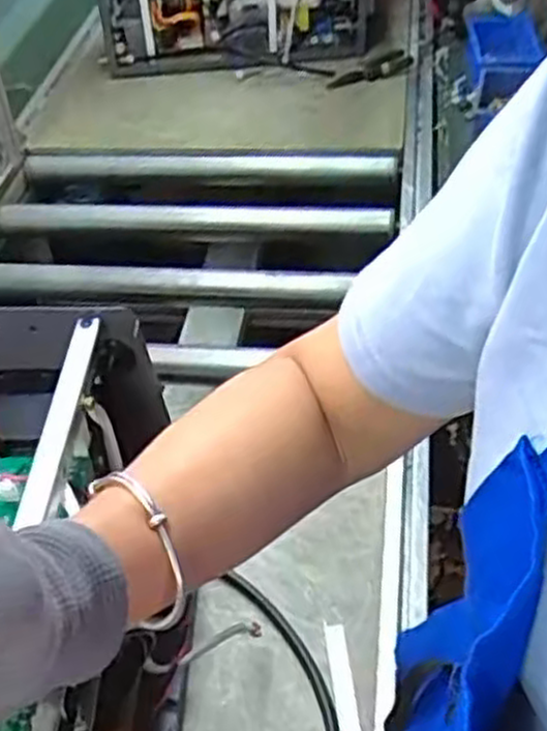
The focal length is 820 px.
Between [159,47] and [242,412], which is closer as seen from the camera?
[242,412]

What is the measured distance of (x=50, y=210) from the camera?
1.235 meters

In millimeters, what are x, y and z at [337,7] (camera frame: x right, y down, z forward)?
(109, -615, 1492)

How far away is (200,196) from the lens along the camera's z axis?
128.5cm

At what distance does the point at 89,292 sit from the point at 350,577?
0.580 meters

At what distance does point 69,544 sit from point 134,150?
46.23 inches

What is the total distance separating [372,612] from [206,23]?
1.157 metres

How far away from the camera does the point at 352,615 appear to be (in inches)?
27.09

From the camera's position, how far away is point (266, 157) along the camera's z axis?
1.295 meters

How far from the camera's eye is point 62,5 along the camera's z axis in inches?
71.78

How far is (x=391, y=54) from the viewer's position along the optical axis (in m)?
1.460

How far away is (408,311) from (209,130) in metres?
1.103

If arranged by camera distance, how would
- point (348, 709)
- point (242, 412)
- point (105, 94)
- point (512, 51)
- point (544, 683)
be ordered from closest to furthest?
point (544, 683) < point (242, 412) < point (348, 709) < point (512, 51) < point (105, 94)

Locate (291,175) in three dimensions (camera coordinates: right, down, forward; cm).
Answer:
(2.5, -28.6, 128.3)

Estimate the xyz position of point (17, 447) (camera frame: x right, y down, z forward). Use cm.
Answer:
(-16.7, 5.4, 52.4)

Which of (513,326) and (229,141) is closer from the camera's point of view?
(513,326)

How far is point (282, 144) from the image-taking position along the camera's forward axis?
133.4 centimetres

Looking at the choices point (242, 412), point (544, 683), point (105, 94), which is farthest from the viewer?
point (105, 94)

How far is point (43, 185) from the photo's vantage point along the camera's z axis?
51.82 inches

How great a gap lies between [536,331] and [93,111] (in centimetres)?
129.4

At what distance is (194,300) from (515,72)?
613 millimetres

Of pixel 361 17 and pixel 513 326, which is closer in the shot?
pixel 513 326

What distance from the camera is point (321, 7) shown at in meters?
1.486
